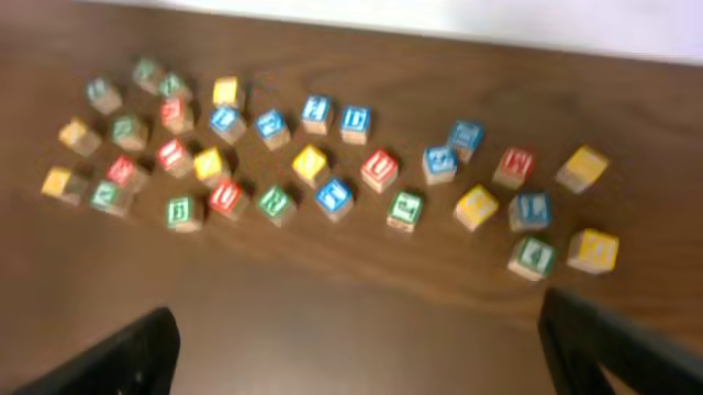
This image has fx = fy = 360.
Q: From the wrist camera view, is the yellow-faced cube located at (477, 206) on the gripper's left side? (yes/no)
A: no
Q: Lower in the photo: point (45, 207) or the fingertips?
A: the fingertips
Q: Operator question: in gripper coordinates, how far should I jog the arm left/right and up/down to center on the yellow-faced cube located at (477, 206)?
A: right 0.133 m, down 0.093 m
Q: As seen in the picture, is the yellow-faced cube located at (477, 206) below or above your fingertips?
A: above
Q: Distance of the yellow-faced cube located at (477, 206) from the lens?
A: ~0.369 m
